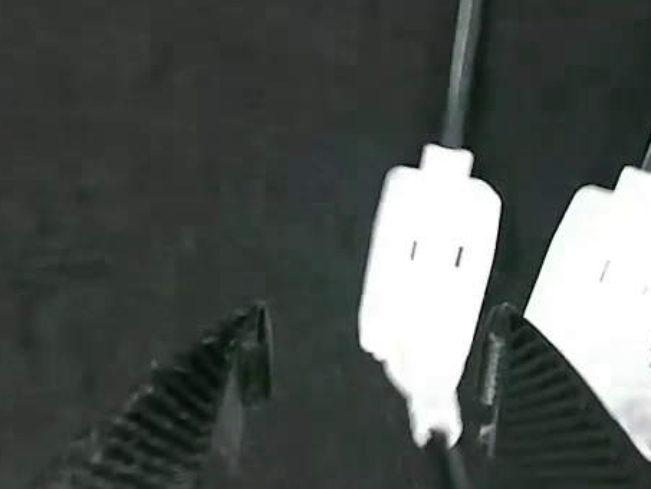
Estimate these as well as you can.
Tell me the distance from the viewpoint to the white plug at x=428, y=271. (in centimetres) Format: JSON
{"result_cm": 17}

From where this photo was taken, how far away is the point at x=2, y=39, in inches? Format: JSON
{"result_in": 7}

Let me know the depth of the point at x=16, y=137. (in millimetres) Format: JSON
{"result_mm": 181}

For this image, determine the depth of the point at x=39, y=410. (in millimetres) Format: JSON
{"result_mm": 205}

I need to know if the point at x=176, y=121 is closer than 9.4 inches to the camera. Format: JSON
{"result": true}

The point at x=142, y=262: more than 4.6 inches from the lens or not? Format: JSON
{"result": true}

